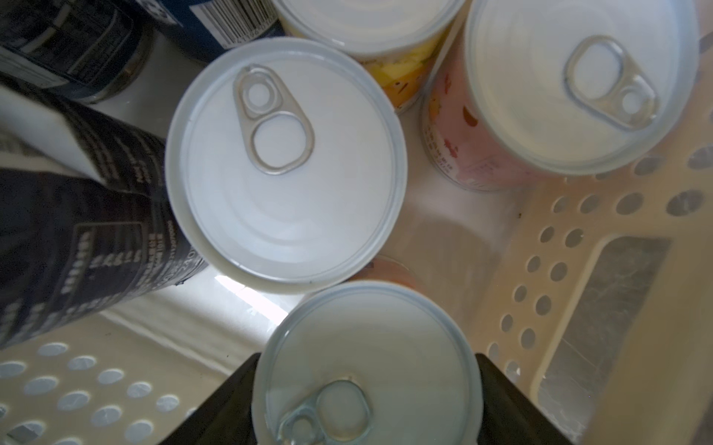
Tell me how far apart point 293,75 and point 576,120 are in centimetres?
9.5

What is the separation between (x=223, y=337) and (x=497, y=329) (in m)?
0.152

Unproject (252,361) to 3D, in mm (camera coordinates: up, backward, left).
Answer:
(-43, -83, 37)

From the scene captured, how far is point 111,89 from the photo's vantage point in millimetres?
132

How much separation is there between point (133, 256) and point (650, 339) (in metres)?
0.162

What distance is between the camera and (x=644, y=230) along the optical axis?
3.35 inches

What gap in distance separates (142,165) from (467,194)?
14.9 cm

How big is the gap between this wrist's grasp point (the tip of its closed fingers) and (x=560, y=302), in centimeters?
8.4

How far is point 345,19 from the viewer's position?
0.080 m

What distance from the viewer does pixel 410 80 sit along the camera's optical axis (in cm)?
10.3

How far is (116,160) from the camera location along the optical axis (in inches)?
3.18

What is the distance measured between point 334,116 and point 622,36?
97 mm

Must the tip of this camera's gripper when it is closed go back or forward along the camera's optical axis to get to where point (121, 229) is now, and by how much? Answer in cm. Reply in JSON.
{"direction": "back", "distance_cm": 1.7}

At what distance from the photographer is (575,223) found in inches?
4.33

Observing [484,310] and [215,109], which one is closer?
[215,109]

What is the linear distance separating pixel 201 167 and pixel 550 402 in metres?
0.217

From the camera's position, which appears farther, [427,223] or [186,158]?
[427,223]

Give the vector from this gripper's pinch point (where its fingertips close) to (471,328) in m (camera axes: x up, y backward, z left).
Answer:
(-0.006, -0.051, -0.062)

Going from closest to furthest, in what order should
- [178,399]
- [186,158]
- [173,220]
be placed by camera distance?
[186,158] < [173,220] < [178,399]

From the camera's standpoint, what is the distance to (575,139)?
84 millimetres

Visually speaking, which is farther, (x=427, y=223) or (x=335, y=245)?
(x=427, y=223)

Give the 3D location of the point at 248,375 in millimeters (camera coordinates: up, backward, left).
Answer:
(-45, -79, 36)

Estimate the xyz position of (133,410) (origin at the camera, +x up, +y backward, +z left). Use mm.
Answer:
(-78, -112, 103)

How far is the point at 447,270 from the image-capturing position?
0.476ft

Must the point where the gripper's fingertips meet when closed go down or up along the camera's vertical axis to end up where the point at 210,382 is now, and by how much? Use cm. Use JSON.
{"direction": "down", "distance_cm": 3.1}

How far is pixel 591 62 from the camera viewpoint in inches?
3.23

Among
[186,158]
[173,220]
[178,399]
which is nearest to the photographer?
[186,158]
